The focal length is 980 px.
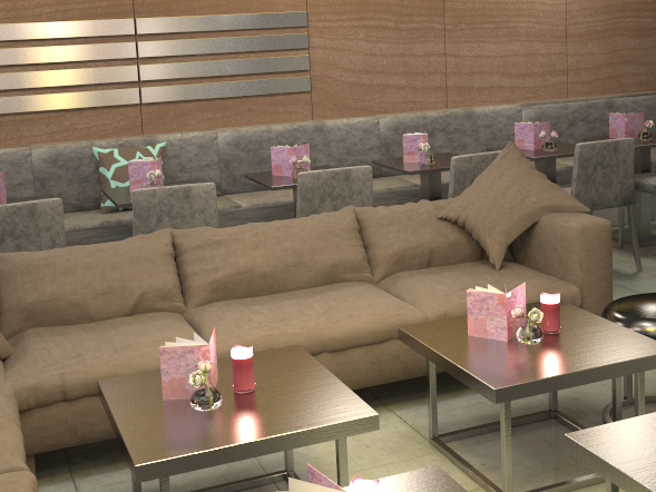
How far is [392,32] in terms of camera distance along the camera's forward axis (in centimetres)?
629

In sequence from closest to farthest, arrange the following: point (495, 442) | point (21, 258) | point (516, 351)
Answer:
1. point (516, 351)
2. point (495, 442)
3. point (21, 258)

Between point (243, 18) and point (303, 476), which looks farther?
point (243, 18)

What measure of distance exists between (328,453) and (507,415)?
76 centimetres

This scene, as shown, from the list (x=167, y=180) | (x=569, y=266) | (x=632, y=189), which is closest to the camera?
(x=569, y=266)

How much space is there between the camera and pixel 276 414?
277 cm

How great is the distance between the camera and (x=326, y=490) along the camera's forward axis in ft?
6.55

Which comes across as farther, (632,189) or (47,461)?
(632,189)

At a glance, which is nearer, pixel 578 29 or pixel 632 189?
pixel 632 189

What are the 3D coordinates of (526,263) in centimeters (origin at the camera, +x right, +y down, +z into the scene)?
(86, 7, 427)

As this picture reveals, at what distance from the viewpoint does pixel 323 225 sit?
4.10 metres

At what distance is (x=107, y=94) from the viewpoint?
5717 mm

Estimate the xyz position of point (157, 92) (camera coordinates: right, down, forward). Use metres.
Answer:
(-1.01, -0.91, 5.82)

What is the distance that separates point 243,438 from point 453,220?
6.07 feet

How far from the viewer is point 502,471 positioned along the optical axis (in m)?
3.03

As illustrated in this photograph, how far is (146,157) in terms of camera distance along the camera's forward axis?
5.62 meters

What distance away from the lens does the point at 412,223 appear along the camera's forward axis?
13.8ft

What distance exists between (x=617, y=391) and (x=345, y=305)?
1027 millimetres

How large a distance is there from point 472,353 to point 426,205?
126cm

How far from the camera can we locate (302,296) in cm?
393

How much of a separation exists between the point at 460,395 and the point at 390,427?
15.5 inches

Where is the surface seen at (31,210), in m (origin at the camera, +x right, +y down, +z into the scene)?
(-1.27, -0.15, 4.27)

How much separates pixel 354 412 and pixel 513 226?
1.64m
